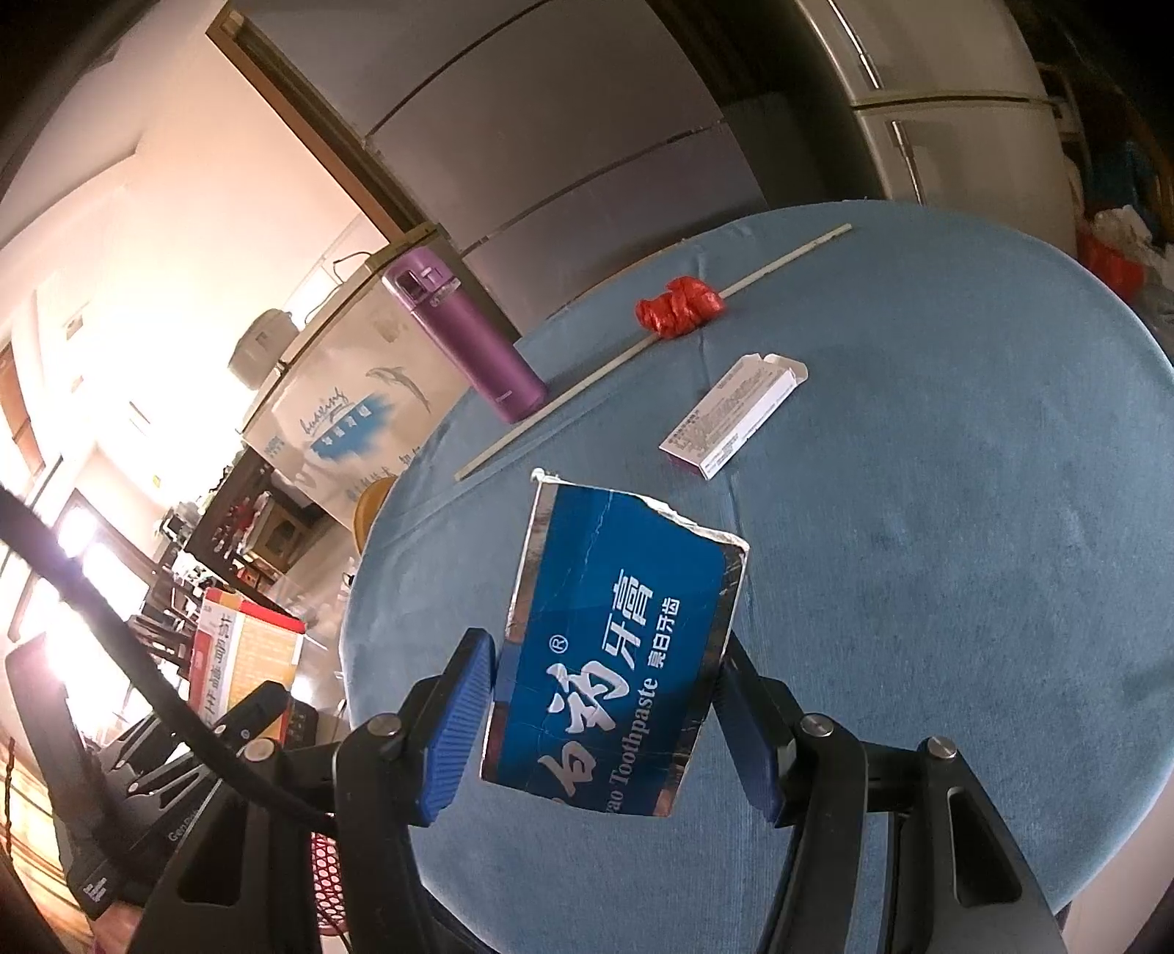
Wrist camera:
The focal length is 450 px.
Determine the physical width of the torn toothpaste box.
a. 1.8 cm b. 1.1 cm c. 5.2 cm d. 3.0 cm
c
